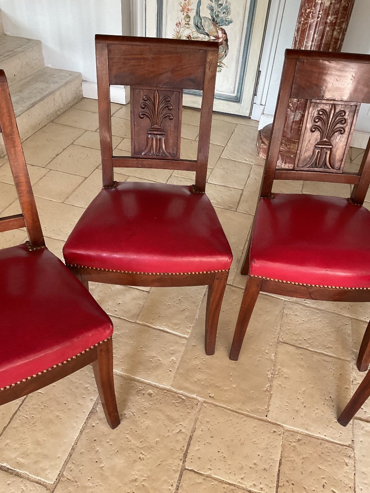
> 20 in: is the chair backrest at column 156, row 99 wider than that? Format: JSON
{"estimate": false}
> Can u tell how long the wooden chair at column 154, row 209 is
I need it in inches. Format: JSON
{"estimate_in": 35}
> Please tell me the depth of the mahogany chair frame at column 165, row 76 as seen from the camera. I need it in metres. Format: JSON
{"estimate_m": 1.88}
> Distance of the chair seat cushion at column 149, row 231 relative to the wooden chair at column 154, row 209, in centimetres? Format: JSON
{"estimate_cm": 10}
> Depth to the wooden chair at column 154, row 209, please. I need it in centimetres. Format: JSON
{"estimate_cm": 191}
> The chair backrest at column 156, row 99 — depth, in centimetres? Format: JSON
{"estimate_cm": 192}
